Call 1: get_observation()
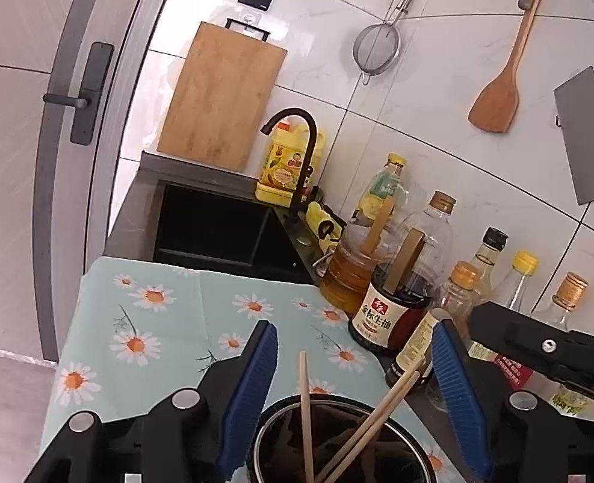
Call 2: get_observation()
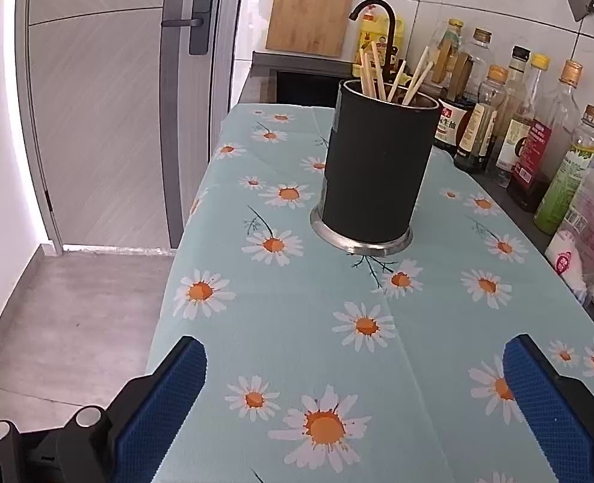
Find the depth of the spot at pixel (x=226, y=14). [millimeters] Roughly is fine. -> 1062 mm
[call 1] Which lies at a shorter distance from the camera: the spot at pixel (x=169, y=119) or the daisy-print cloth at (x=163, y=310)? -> the daisy-print cloth at (x=163, y=310)
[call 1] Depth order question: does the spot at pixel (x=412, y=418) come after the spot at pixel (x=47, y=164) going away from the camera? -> no
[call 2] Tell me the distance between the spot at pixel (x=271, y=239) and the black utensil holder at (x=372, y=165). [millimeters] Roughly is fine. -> 132 mm
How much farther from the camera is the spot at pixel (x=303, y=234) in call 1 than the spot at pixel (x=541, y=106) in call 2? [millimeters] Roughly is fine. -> 426 mm
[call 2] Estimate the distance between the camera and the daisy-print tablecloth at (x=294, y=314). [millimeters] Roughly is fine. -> 313 mm
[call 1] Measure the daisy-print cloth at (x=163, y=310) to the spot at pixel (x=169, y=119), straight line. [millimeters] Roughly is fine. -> 609 mm
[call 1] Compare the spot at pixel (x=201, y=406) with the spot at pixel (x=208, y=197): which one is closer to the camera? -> the spot at pixel (x=201, y=406)
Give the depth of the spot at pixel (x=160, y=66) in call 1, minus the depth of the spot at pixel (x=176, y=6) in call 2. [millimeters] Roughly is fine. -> -174 mm
